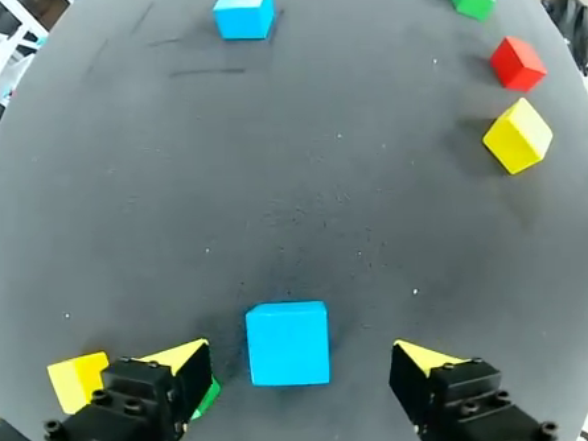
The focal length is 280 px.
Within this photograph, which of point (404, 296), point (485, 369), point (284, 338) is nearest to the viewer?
point (485, 369)

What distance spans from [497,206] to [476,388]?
0.370 ft

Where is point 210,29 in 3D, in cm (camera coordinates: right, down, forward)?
(-6.1, -14.2, 16.3)

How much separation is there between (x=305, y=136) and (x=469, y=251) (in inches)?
4.15

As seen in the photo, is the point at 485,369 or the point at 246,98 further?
the point at 246,98

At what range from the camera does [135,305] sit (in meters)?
0.128

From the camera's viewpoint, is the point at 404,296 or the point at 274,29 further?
the point at 274,29

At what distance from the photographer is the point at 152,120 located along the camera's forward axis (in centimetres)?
14.9

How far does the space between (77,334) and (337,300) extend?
16.2cm

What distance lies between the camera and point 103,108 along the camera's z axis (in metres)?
0.156

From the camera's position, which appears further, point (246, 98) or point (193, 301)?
point (246, 98)

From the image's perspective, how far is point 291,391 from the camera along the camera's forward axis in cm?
11.6

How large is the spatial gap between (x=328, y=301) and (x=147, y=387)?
0.284ft

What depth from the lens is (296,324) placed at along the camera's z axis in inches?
3.75

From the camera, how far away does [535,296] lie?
11.6 cm

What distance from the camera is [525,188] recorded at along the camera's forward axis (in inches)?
5.12

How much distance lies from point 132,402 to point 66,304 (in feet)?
0.407

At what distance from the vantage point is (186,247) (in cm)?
13.3

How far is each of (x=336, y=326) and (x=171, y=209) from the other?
103mm

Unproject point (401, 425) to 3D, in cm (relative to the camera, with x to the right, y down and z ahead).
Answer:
(5.6, 10.5, 10.7)

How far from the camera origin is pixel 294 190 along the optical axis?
0.135 metres

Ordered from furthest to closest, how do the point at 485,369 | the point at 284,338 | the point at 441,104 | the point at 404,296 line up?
the point at 441,104 → the point at 404,296 → the point at 284,338 → the point at 485,369

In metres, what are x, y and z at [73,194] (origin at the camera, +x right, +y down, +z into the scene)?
(-0.148, -0.021, 0.144)
